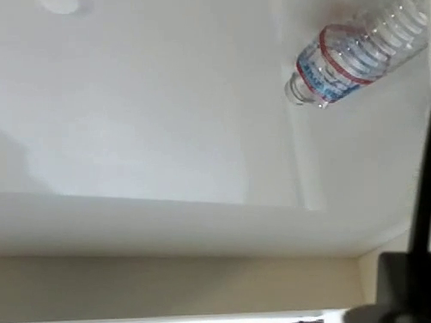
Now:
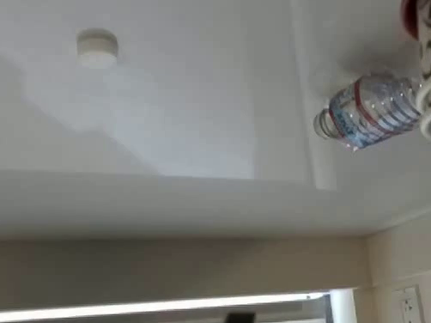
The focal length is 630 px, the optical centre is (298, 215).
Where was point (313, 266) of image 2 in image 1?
[304, 286]
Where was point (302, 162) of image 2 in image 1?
[282, 154]
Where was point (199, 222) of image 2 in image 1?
[185, 235]
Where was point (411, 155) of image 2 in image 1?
[391, 145]
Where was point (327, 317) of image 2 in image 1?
out of view
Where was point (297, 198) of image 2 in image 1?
[282, 203]
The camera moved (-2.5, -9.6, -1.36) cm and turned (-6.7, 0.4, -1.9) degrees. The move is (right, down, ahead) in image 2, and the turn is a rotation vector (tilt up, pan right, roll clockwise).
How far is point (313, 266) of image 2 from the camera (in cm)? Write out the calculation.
Match in image 1: (304, 286)
Lens distortion: small
With the camera's turn undone = (304, 286) rotated by (6.7, -0.4, 1.9) degrees = (298, 212)
Disparity in y = 212 - 266 = -54 px
Pixels from centre = 212 - 215 = -3 px
Depth = (focal length * move down - pixels from centre * move ahead) / disparity = (630 * (-9.6) - (-3) * (-1.36)) / (-54) = (-6048 - 4.08) / (-54) = -6052.08 / (-54) = 112.1 cm
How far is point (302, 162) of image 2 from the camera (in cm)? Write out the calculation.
Match in image 1: (282, 154)
Lens distortion: small
With the camera's turn undone = (282, 154) rotated by (6.7, -0.4, 1.9) degrees = (281, 78)
Disparity in y = 78 - 162 = -84 px
Pixels from centre = 78 - 215 = -137 px
Depth = (focal length * move down - pixels from centre * move ahead) / disparity = (630 * (-9.6) - (-137) * (-1.36)) / (-84) = (-6048 - 186.32) / (-84) = -6234.32 / (-84) = 74.2 cm
